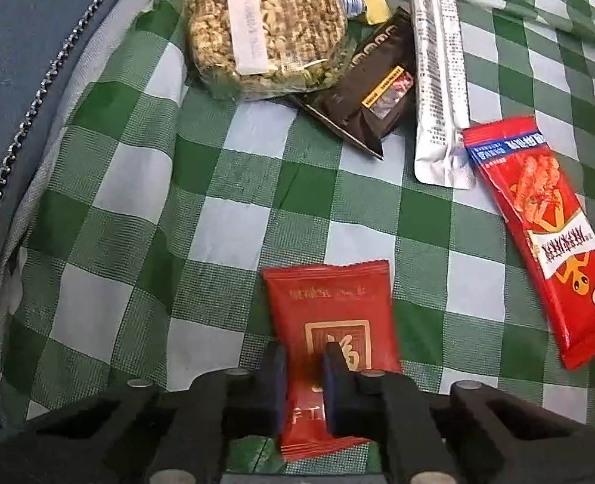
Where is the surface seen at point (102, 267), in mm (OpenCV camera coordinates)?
(-78, 10, 165)

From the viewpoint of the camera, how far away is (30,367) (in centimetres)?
15.2

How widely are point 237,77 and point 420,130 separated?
9.4cm

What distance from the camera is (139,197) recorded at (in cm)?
17.8

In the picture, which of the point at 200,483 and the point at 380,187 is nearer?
the point at 200,483

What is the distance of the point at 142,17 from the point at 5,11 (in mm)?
84

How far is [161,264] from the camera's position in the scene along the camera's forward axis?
17.9cm

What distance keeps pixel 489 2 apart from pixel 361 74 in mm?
152

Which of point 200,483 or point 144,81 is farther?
point 144,81

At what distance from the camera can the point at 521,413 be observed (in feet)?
0.257

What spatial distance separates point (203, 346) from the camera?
0.587ft

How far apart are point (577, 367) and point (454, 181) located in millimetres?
122

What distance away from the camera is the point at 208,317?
0.184 metres

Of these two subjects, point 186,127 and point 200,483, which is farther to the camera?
point 186,127

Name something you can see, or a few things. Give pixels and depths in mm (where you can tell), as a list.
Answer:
- red packet [332, 324]: 149 mm
- checked cloth [173, 181]

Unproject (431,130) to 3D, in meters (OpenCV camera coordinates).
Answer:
(0.068, -0.057, 0.215)

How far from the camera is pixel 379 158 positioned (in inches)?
8.43

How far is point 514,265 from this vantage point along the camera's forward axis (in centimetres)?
21.2
